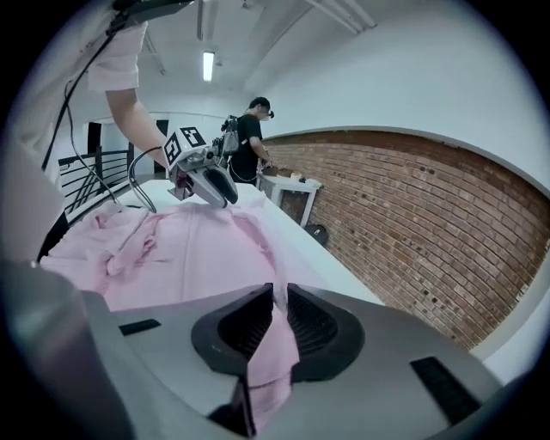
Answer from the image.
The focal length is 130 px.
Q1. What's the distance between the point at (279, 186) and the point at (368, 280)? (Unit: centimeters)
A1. Best guess: 121.3 cm.

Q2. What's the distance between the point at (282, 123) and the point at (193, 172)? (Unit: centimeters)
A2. Best guess: 224.6 cm.

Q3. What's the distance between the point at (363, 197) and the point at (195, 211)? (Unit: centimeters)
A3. Best guess: 122.6 cm.

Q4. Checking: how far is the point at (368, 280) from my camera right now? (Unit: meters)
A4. Roughly 0.981 m from the viewpoint.

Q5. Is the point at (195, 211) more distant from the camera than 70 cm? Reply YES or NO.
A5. NO

